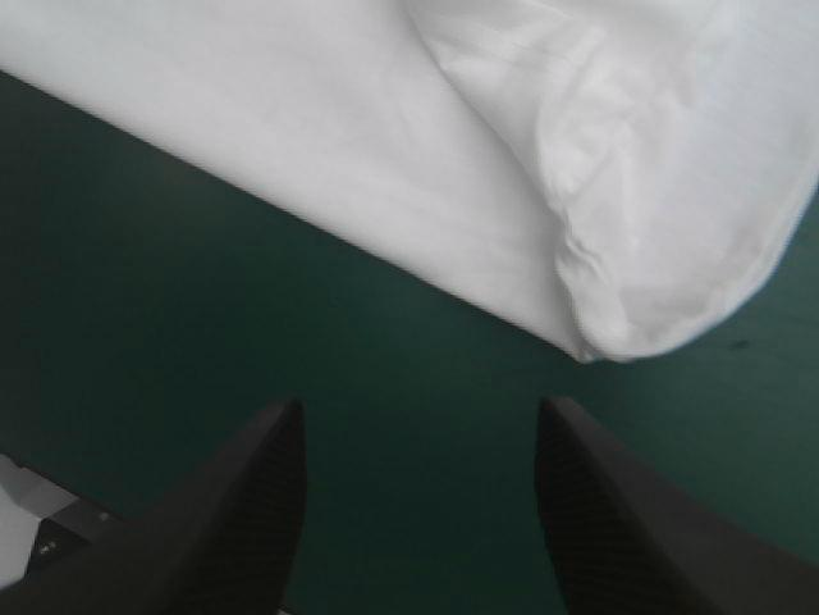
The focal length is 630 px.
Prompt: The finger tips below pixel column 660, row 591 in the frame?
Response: no

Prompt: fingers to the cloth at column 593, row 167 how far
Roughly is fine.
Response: approx. 14 cm

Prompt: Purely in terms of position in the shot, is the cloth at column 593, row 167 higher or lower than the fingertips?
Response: higher

